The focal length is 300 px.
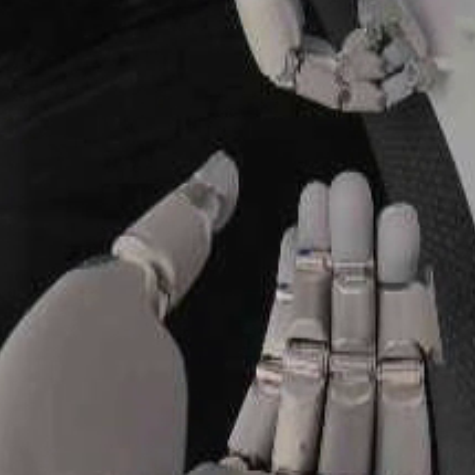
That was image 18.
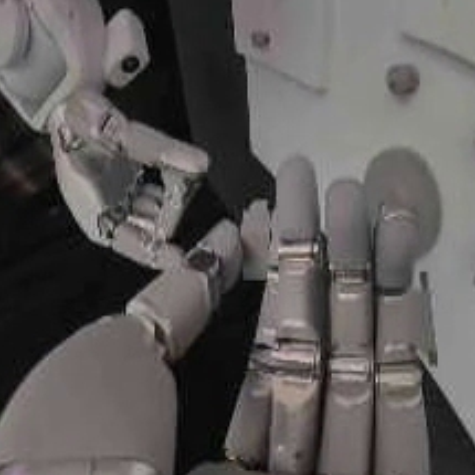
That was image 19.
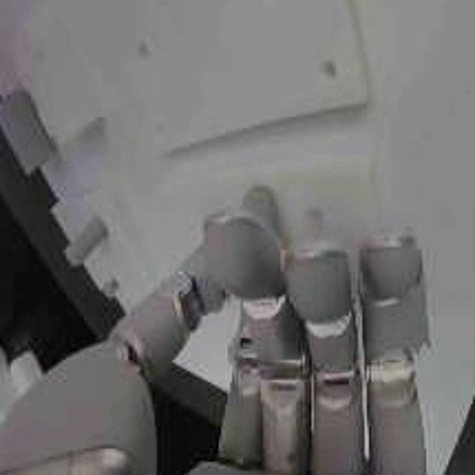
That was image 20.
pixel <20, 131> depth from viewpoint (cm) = 20.6
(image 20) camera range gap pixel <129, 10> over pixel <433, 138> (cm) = 3.2
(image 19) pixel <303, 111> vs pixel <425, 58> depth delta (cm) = 13.0
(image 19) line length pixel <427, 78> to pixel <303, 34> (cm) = 10.1
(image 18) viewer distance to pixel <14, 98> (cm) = 138.3
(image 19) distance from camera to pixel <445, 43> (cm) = 11.9
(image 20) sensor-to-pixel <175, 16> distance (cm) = 10.8
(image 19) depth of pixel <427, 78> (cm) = 14.4
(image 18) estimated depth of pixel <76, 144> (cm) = 109.7
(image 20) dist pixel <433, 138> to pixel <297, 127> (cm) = 4.9
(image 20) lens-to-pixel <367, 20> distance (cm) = 7.9
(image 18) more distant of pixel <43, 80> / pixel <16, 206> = pixel <43, 80>
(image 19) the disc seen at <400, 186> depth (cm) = 17.1
